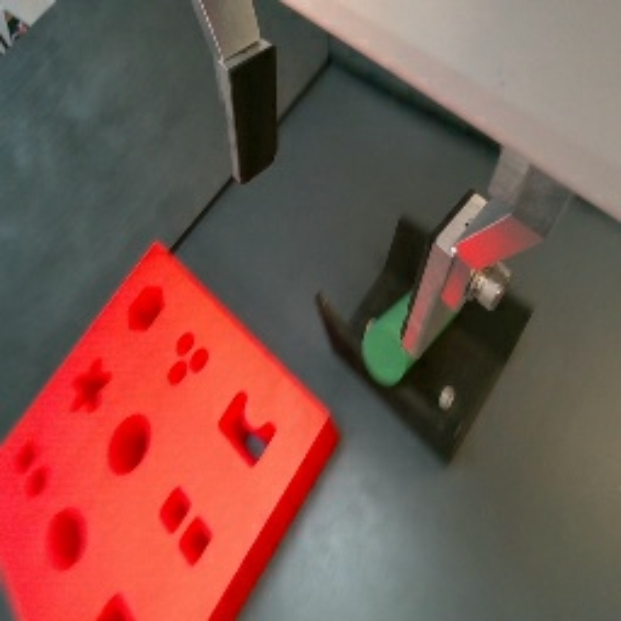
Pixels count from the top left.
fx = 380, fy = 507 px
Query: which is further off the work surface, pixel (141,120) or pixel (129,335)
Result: pixel (141,120)
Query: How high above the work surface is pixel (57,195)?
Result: about 8.7cm
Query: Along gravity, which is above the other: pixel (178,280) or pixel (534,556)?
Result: pixel (178,280)
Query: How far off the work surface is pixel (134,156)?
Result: about 6.8cm
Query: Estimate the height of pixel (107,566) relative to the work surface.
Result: about 5.0cm
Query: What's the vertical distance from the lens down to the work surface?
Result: about 31.5cm
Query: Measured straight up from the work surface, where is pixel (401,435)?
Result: about 0.0cm
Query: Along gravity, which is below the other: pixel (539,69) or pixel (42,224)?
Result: pixel (42,224)
